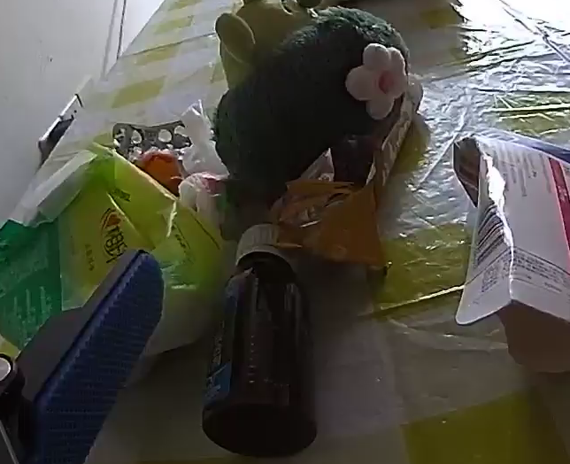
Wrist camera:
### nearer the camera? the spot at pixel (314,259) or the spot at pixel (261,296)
spot at pixel (261,296)

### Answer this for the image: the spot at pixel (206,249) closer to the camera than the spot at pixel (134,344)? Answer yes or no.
no

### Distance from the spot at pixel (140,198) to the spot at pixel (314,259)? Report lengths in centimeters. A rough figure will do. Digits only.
10

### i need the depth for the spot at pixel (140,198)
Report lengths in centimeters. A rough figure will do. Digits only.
24

